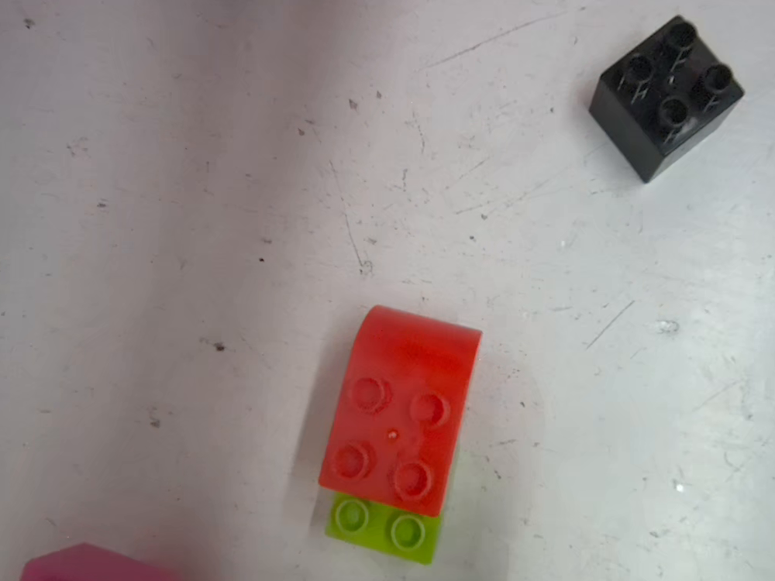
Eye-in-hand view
the lime brick seen at (384, 531) z distance from camera ... 5.7 inches.
the tabletop seen at (115, 365) z distance from camera ... 6.9 inches.
the red brick seen at (400, 411) z distance from camera ... 5.3 inches.
Euclidean the lime brick seen at (384, 531)–the tabletop seen at (115, 365) ... 4.3 inches.
